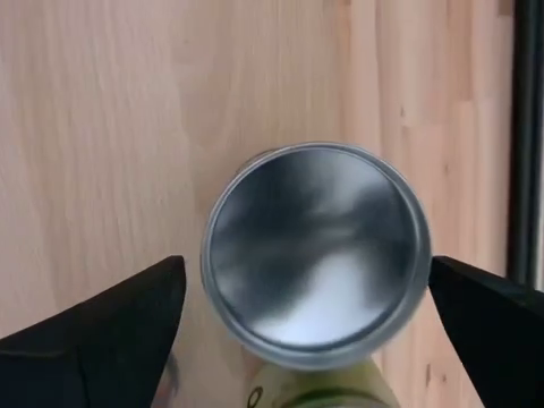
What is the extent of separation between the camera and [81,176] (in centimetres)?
20.0

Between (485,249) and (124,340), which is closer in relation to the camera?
(124,340)

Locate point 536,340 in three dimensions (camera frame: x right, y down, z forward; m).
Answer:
(0.050, 0.026, 0.068)

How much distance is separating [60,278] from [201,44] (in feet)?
0.492

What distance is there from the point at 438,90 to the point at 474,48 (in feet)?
0.171

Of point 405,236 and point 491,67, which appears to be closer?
point 405,236

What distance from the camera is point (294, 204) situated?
0.118 meters

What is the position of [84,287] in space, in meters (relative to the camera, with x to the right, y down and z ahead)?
(-0.105, 0.047, 0.208)

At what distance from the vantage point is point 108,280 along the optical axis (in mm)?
208

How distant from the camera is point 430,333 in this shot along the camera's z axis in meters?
0.378

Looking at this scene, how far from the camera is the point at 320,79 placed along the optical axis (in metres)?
0.203

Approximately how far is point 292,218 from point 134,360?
0.203 feet

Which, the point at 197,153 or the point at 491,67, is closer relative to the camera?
the point at 197,153

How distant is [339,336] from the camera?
0.119 m

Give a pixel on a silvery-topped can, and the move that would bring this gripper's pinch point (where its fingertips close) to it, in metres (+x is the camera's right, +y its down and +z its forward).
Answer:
(313,245), offset (0.001, -0.006, 0.010)

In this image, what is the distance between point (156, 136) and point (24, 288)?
11.3cm

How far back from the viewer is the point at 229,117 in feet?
0.663

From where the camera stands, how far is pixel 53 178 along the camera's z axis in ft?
0.655
